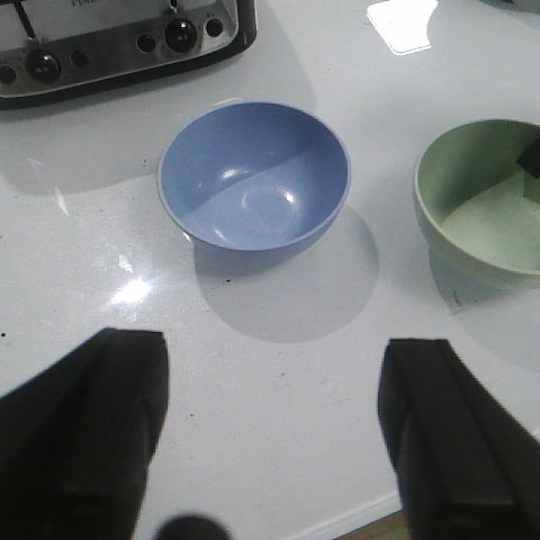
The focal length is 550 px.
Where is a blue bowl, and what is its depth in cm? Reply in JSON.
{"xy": [253, 179], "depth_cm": 43.9}
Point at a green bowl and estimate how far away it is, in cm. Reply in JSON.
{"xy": [504, 225], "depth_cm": 41.7}
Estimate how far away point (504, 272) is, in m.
0.328
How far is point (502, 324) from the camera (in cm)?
37.7
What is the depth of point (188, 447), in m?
0.337
